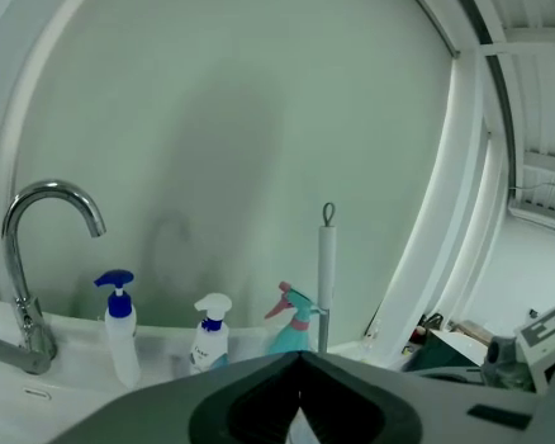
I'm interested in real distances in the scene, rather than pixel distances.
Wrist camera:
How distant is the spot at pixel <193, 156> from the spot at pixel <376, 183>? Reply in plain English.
Around 62.4 cm.
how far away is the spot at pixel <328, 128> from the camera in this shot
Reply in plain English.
Looks like 55.5 cm.
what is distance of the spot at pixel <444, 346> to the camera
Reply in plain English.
Looks like 77.7 cm.
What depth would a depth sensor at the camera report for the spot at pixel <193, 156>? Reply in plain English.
The depth is 43.1 cm.
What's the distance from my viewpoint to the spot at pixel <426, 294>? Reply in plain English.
Looks like 78.6 cm.
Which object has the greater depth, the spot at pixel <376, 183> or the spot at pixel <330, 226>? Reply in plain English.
I'd go with the spot at pixel <376, 183>.
